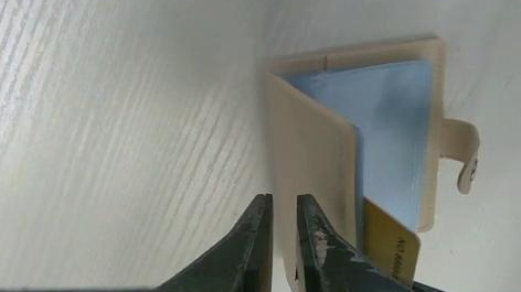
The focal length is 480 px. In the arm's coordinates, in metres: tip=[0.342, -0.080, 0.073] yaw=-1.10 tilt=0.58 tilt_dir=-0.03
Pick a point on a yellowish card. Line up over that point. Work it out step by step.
Yellowish card: pixel (391, 242)
Going straight down, the gripper lands at: (240, 136)
Error right in the picture ≈ 0.024 m
Error up in the picture ≈ -0.004 m
Picture right, in the arm's axes = (cos(yaw), sin(yaw)) = (cos(-1.10), sin(-1.10)) = (0.454, -0.891)
Picture up, in the arm's axes = (-sin(yaw), cos(yaw)) = (0.891, 0.454)
Move = error right × picture right + error up × picture up = 0.024 × (0.454, -0.891) + (-0.004) × (0.891, 0.454) = (0.007, -0.023) m
New position = tip + move = (0.342, -0.080) + (0.007, -0.023) = (0.349, -0.103) m
Distance to move = √(0.007² + (-0.023)²) = 0.024 m
Lined up to begin with (within 0.02 m)? 0.024 ≥ 0.02, so no
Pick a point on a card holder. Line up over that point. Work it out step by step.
Card holder: pixel (374, 153)
Going straight down, the gripper lands at: (240, 136)
Error right in the picture ≈ 0.063 m
Error up in the picture ≈ -0.015 m
Picture right, in the arm's axes = (cos(yaw), sin(yaw)) = (cos(-1.10), sin(-1.10)) = (0.454, -0.891)
Picture up, in the arm's axes = (-sin(yaw), cos(yaw)) = (0.891, 0.454)
Move = error right × picture right + error up × picture up = 0.063 × (0.454, -0.891) + (-0.015) × (0.891, 0.454) = (0.015, -0.063) m
New position = tip + move = (0.342, -0.080) + (0.015, -0.063) = (0.357, -0.143) m
Distance to move = √(0.015² + (-0.063)²) = 0.065 m
Lined up to begin with (within 0.02 m)? 0.065 ≥ 0.02, so no
